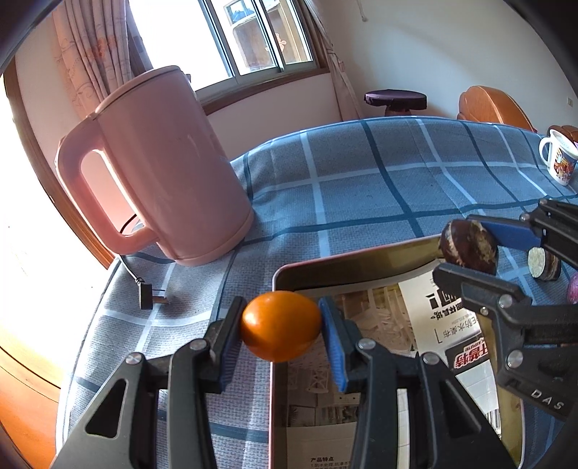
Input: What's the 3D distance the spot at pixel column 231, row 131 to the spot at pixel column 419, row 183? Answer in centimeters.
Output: 107
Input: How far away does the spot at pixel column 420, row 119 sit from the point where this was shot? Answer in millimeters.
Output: 279
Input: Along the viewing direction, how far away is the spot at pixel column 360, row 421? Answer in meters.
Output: 0.05
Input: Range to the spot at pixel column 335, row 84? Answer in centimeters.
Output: 175
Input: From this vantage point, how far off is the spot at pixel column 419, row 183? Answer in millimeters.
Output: 255
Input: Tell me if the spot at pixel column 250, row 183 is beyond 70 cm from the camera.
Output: no
